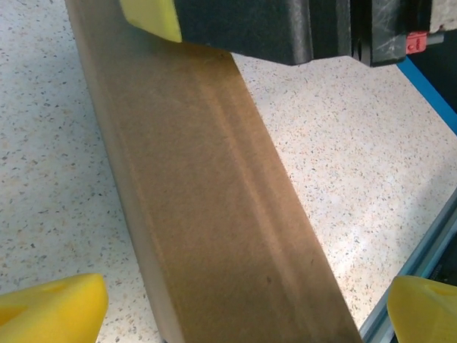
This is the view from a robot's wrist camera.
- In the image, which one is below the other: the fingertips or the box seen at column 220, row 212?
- the fingertips
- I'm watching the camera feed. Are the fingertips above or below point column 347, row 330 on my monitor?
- above
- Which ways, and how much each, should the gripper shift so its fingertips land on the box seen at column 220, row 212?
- 0.4 inches left / 0.6 inches up / 0.9 inches forward
